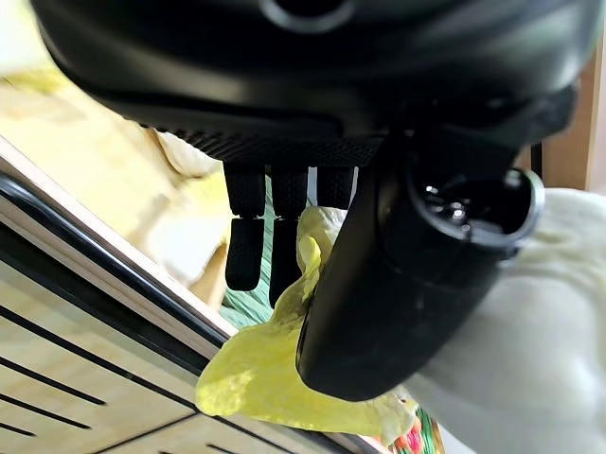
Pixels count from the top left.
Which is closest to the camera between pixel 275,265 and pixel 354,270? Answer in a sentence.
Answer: Between pixel 275,265 and pixel 354,270, the one closer to the camera is pixel 354,270.
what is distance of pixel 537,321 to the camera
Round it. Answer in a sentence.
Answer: Pixel 537,321 has a depth from the camera of 0.06 m.
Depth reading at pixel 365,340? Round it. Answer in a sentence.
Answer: Relative to the camera, pixel 365,340 sits at a depth of 0.07 m.
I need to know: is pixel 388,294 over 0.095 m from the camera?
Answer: No
